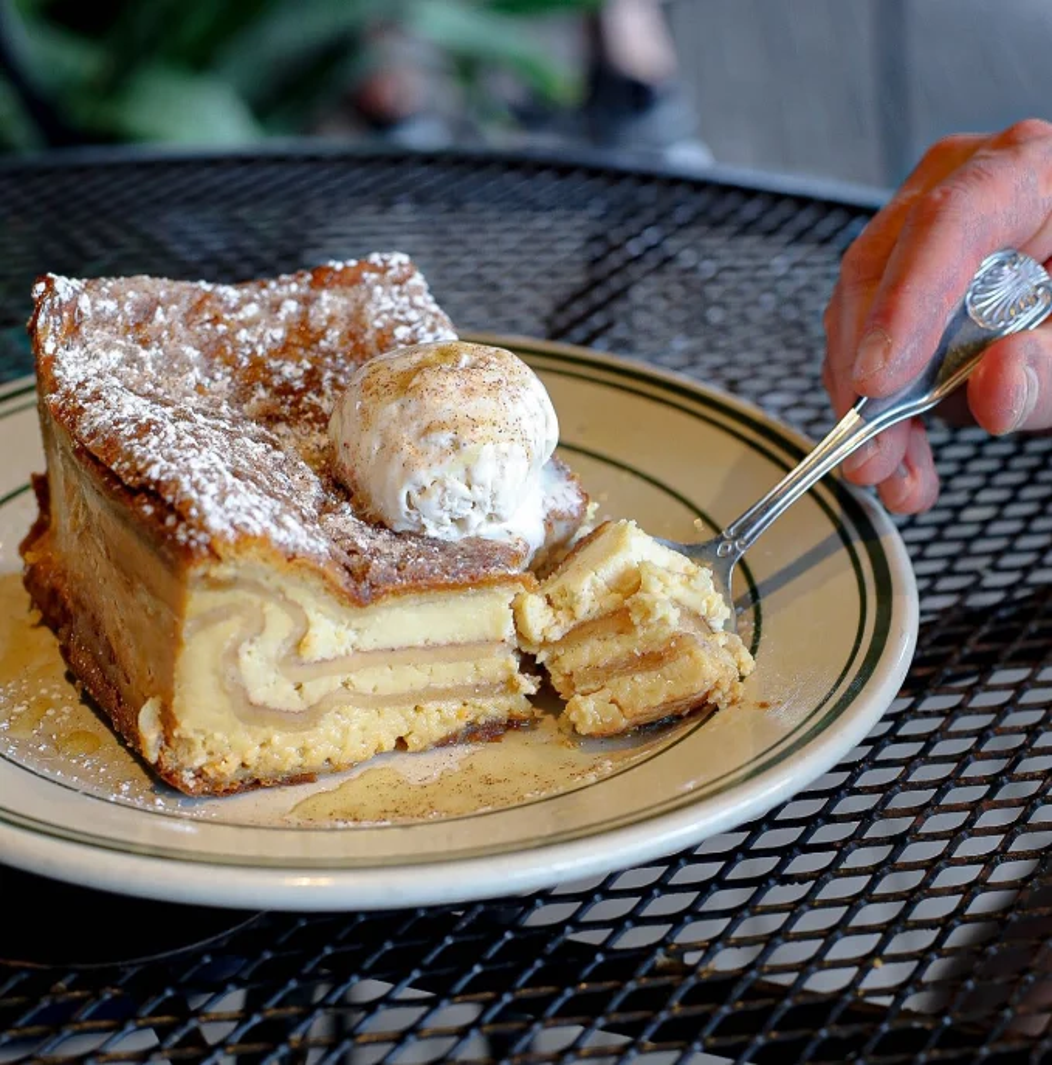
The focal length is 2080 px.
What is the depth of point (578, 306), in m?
0.605
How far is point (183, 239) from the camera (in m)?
0.609
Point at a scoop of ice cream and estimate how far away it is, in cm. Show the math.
Pixel: (446, 442)
Edge pixels: (333, 411), (541, 468)
Apparent size = sqrt((541 - 333)**2 + (468 - 411)**2) = 216 px
True size ~ 4.6 cm
Distance = focal length * true size / apparent size = 2080 * 4.6 / 216 = 44.3 cm
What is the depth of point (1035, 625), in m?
0.461
